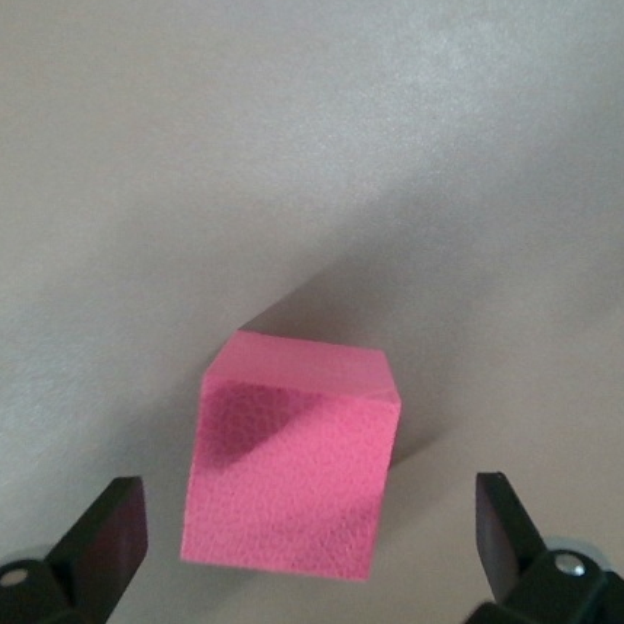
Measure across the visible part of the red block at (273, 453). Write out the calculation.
True size ~ 5.9 cm
Edge pixels: (195, 443), (388, 469)
Apparent size = sqrt((388 - 195)**2 + (469 - 443)**2) = 195 px
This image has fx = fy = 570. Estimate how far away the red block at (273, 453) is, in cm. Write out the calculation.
Distance = focal length * true size / apparent size = 570 * 5.9 / 195 = 17.2 cm
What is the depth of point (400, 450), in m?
0.233
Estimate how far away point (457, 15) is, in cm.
20.9
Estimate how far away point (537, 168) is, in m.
0.219
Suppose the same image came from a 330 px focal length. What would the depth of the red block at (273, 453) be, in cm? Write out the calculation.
Distance = focal length * true size / apparent size = 330 * 5.9 / 195 = 10.0 cm
